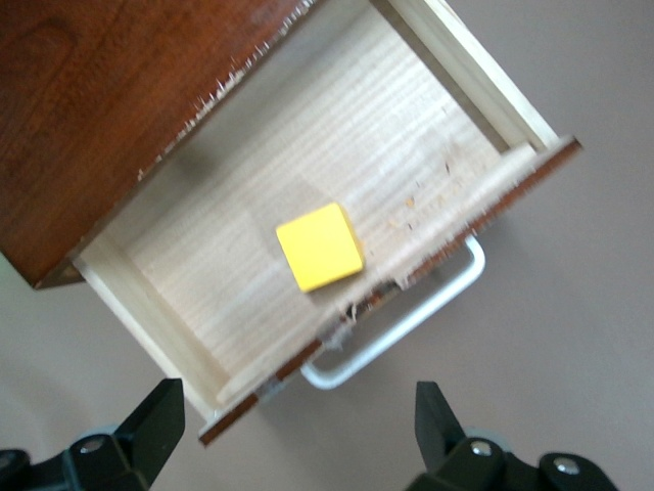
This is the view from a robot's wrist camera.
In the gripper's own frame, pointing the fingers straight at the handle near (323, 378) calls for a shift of 0.7 cm right and 5.8 cm down.
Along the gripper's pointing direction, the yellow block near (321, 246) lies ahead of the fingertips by 11.8 cm.
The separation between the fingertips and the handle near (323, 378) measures 14.7 cm.
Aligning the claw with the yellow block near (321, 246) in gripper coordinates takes 0.6 cm right and 4.7 cm up.
